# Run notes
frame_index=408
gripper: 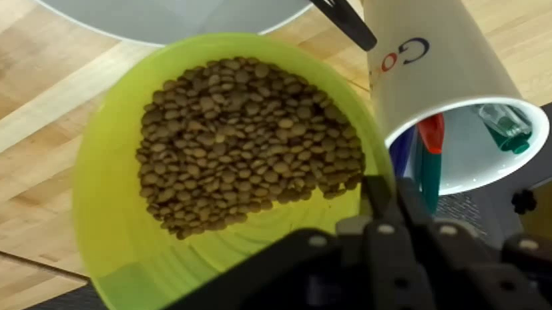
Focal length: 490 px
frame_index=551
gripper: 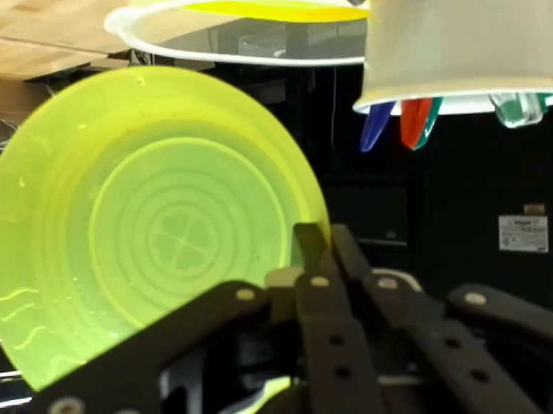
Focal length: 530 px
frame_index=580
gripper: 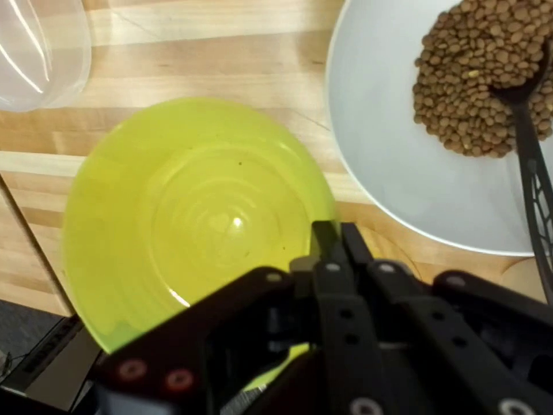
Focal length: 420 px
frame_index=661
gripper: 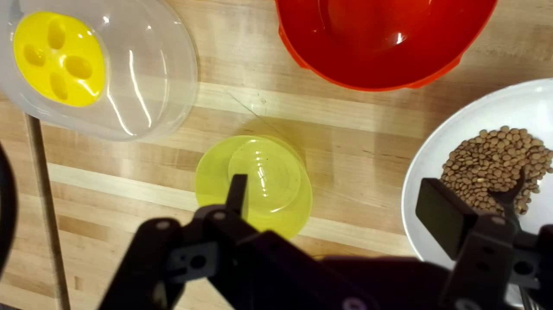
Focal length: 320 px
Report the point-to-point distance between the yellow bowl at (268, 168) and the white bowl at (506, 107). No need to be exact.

That's roughly 9 inches.

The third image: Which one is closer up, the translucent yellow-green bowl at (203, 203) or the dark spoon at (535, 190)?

It's the translucent yellow-green bowl.

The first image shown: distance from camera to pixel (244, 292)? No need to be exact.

4 inches or so.

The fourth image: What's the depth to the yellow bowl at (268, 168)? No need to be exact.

About 14 inches from the camera.

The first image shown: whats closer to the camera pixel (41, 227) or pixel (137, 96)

Pixel (137, 96) is closest.

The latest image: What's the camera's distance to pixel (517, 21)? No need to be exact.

Close to 10 inches.

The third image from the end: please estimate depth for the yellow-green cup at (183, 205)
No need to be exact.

It's 8 inches away.

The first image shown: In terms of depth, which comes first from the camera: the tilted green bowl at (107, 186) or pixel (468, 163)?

The nearer one is the tilted green bowl at (107, 186).

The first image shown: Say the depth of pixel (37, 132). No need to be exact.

Somewhere near 17 inches.

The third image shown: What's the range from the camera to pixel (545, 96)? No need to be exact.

The depth is 9 inches.

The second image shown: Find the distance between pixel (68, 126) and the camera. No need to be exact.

The depth is 7 inches.

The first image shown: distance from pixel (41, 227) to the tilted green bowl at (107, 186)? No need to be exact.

About 17 inches.

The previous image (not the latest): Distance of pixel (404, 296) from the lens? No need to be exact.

Roughly 4 inches from the viewpoint.

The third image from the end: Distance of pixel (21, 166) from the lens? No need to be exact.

7 inches, roughly.

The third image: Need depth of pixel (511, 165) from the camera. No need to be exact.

10 inches, roughly.

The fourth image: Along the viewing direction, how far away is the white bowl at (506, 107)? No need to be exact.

It's roughly 10 inches from the lens.

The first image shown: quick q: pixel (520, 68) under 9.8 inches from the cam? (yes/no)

No.

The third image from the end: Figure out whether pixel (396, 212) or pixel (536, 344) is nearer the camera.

Pixel (536, 344) is nearer the lens.

